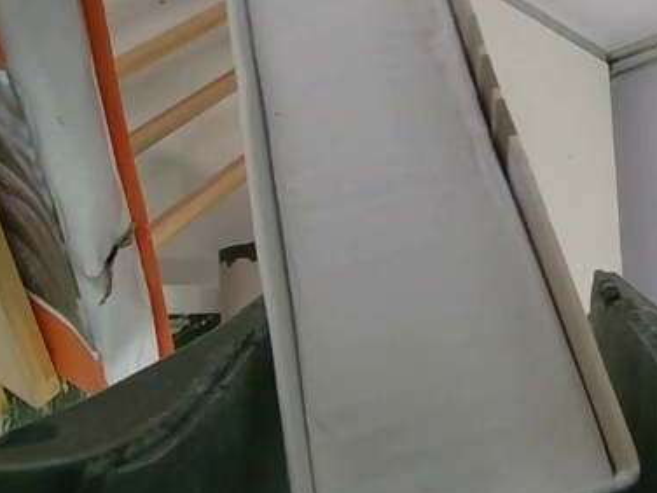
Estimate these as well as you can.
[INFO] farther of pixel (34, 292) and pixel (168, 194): pixel (168, 194)
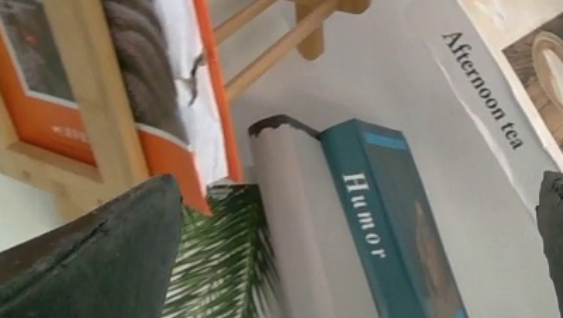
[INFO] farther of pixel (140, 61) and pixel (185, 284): pixel (185, 284)
